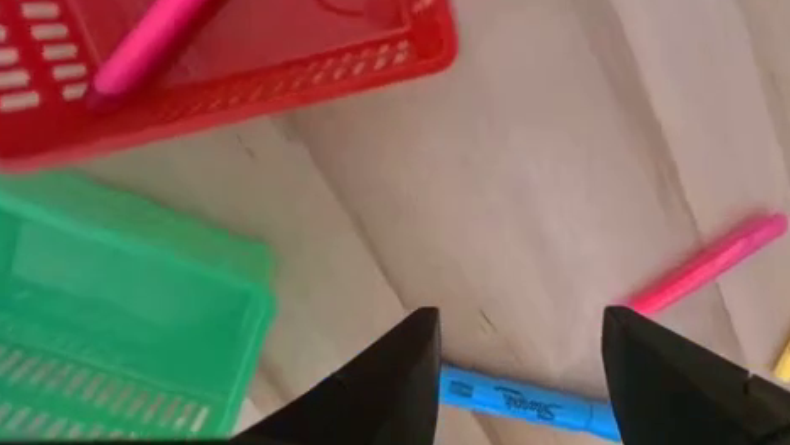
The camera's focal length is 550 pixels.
Q1. How big is the gap between the gripper tips and the blue marker at (521, 410)?
A. 0.347 metres
B. 0.167 metres
A1. B. 0.167 metres

Q2. How big is the gap between the gripper tips and the pink marker at (168, 19)?
A. 0.712 metres
B. 0.353 metres
C. 0.175 metres
D. 0.087 metres
A2. C. 0.175 metres

